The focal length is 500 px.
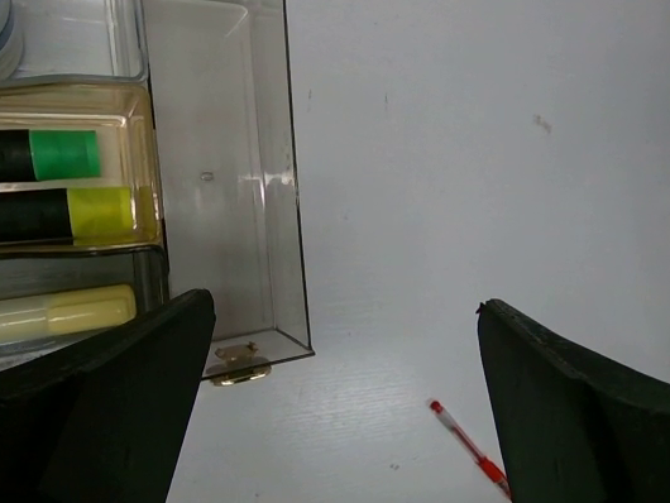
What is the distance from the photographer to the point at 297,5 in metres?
0.346

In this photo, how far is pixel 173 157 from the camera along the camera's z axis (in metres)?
0.318

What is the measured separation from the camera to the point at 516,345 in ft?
0.355

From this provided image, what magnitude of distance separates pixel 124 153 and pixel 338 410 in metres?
0.237

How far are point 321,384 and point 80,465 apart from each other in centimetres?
30.0

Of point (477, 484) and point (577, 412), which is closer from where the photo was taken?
point (577, 412)

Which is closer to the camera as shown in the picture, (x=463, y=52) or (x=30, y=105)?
(x=30, y=105)

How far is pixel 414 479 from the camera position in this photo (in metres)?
0.423

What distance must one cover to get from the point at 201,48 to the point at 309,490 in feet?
1.064

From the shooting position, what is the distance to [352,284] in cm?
38.2

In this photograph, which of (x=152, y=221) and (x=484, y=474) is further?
(x=484, y=474)

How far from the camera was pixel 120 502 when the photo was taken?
0.327ft

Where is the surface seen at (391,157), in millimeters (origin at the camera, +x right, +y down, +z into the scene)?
(45, -74, 389)

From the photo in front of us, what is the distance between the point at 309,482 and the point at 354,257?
17.5 cm

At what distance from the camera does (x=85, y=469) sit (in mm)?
87

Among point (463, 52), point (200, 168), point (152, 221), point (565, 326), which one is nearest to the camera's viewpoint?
point (152, 221)

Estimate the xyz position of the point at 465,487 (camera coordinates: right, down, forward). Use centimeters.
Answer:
(12.1, 21.8, 45.0)

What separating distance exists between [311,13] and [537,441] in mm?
333

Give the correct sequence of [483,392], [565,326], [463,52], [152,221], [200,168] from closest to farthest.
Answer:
1. [152,221]
2. [200,168]
3. [463,52]
4. [483,392]
5. [565,326]

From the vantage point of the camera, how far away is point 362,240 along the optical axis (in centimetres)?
38.3

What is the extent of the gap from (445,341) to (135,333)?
0.351 meters

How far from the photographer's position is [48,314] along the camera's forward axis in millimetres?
275

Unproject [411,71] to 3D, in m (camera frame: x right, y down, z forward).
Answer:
(0.061, -0.143, 0.391)
